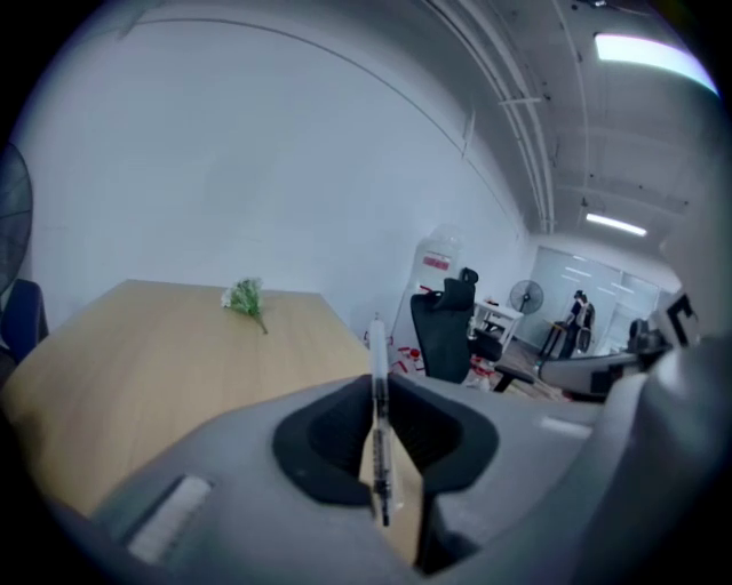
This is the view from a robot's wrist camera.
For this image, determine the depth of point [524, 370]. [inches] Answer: 80.8
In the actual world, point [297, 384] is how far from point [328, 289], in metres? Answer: 0.693
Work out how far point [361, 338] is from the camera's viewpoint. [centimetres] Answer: 121.6
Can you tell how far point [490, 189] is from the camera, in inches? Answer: 66.0
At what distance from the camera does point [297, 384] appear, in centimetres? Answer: 33.7
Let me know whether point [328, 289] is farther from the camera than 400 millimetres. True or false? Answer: True
